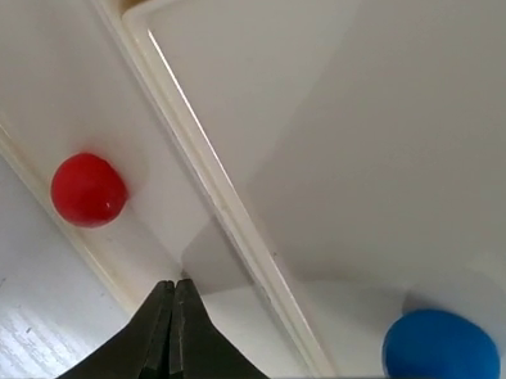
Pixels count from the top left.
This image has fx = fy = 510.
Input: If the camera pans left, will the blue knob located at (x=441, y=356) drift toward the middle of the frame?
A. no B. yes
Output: A. no
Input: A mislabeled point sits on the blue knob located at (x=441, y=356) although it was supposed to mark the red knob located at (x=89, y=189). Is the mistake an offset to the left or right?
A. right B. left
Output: A. right
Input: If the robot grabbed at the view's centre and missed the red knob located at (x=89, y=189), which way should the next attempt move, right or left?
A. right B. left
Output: B. left
